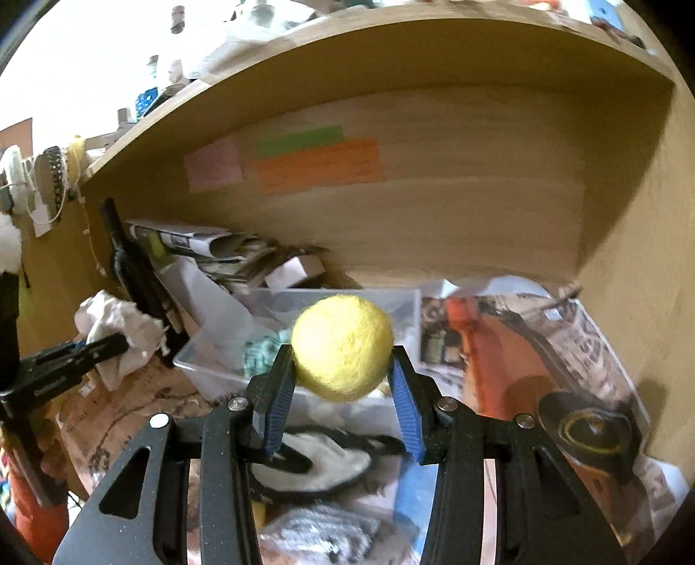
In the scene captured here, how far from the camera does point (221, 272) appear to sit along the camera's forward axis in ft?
1.206

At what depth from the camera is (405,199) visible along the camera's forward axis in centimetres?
35.9

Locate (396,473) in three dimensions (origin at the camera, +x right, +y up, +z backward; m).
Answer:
(0.048, -0.162, -0.190)

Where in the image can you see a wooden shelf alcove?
[478, 209]

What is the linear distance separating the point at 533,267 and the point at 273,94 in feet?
1.384

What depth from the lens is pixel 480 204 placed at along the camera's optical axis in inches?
12.81

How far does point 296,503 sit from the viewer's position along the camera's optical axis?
155 millimetres

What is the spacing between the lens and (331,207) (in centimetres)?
40.1

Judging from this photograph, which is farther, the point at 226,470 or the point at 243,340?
the point at 243,340

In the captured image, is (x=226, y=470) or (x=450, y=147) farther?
(x=450, y=147)

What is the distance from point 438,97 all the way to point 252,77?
0.239m

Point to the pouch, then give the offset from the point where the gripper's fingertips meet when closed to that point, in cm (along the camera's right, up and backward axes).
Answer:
[145, 337], offset (-17.3, -0.7, -5.9)

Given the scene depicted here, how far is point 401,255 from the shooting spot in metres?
0.405

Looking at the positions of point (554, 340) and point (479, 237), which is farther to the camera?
point (479, 237)

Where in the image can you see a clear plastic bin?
(226, 374)

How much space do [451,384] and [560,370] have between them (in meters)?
0.148

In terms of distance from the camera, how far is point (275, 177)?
0.402 m

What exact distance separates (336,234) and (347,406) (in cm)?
28.4

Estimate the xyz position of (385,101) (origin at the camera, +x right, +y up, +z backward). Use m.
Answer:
(0.059, 0.249, -0.293)

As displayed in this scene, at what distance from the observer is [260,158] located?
0.390 m
